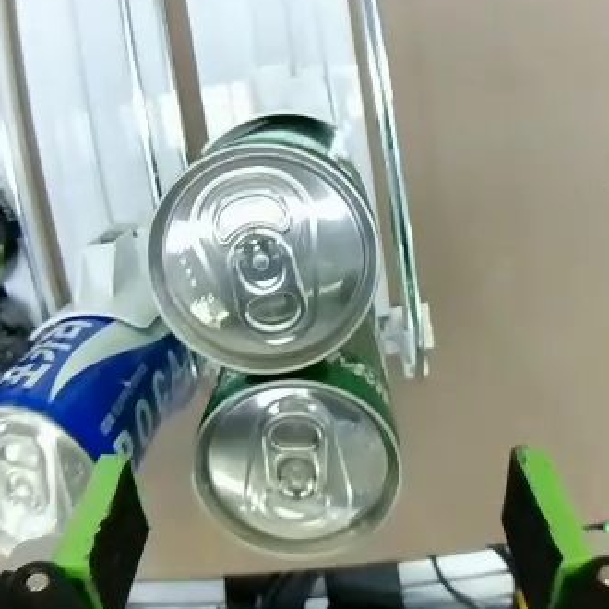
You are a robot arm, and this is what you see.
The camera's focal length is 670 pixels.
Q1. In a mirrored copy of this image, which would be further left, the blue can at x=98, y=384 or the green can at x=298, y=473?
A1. The green can.

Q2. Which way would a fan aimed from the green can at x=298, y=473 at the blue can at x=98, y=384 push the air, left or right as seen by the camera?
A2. Left.

